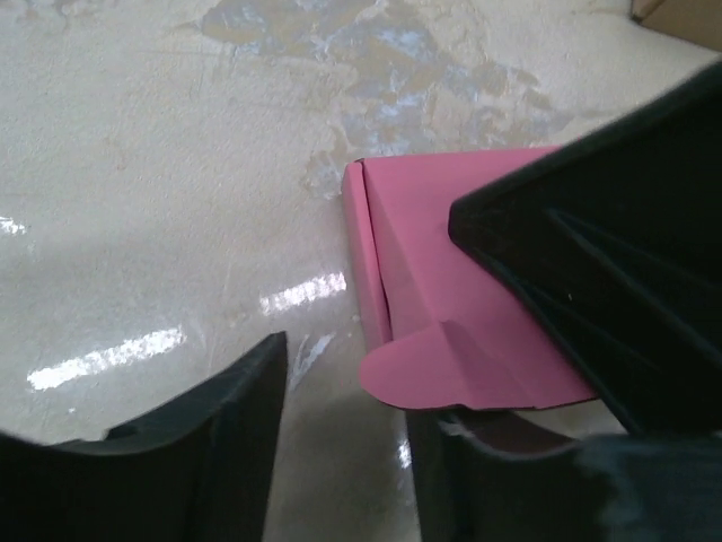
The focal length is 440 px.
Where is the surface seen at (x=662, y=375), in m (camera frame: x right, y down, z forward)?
(0.055, 0.019, 0.081)

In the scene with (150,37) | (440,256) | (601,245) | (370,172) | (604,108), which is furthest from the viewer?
(604,108)

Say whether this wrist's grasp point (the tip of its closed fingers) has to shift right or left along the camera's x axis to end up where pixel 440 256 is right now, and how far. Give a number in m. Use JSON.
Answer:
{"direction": "right", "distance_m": 0.028}

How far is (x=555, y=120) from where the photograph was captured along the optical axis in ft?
0.68

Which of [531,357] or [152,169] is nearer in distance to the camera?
[531,357]

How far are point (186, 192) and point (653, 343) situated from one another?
159mm

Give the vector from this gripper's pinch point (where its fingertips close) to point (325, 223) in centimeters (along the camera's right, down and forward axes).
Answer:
(-0.9, -4.5, 2.8)

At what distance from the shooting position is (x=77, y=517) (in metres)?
0.05

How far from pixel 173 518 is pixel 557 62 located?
0.789 feet

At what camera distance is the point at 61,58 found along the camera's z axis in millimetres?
174

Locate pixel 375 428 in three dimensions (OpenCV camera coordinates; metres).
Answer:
(0.003, 0.057, 0.162)

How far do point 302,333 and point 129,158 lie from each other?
0.10m

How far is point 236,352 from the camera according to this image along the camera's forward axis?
0.524ft

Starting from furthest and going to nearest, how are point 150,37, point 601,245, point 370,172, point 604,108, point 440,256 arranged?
point 604,108, point 150,37, point 370,172, point 440,256, point 601,245

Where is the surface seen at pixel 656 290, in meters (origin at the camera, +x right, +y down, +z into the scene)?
(0.049, 0.003, 0.074)

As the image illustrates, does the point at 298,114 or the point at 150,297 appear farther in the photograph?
the point at 298,114

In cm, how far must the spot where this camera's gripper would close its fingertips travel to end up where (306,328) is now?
2.4

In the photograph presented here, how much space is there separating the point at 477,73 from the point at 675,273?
6.38 inches

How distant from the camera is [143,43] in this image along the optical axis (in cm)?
18.1

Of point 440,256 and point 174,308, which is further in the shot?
point 174,308

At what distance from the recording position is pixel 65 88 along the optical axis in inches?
6.74

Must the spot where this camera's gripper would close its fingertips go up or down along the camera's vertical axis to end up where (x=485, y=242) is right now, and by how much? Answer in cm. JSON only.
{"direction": "up", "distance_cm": 3.3}

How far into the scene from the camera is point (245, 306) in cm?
16.4

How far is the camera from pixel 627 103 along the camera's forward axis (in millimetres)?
217

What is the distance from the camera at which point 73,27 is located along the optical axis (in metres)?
0.18

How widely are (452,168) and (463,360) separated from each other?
0.08 meters

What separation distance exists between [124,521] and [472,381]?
66 millimetres
